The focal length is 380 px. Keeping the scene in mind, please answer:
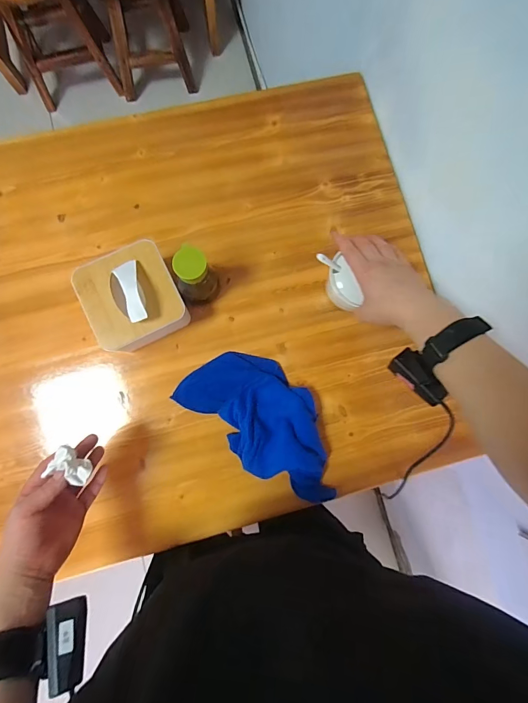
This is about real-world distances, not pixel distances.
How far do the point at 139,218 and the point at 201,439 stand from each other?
1.195ft

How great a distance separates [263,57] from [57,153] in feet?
3.183

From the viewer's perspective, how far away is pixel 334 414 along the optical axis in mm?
597

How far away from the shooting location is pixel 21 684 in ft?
1.199

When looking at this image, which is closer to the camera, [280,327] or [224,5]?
[280,327]

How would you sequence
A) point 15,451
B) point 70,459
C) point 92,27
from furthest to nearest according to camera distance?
point 92,27
point 15,451
point 70,459

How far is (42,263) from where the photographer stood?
0.595 meters

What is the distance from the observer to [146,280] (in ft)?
1.677

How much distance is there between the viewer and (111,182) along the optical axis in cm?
60.1

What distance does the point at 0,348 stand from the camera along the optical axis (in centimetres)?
57.3

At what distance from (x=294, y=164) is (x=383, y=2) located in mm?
253

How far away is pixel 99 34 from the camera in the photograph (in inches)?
47.64

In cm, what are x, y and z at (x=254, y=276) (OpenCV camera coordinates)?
(-1.7, -12.3, 60.7)

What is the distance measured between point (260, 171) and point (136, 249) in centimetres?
25.1

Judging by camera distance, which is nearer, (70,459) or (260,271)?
(70,459)

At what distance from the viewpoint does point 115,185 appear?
600mm

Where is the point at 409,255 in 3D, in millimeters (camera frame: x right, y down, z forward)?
(246, -164, 632)

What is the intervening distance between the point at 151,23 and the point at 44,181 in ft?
3.611

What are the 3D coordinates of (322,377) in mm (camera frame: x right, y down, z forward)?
(92, 39, 600)

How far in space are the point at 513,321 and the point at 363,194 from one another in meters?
0.302

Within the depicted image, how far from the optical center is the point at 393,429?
0.606m

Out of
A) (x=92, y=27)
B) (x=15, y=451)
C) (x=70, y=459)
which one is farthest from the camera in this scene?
(x=92, y=27)
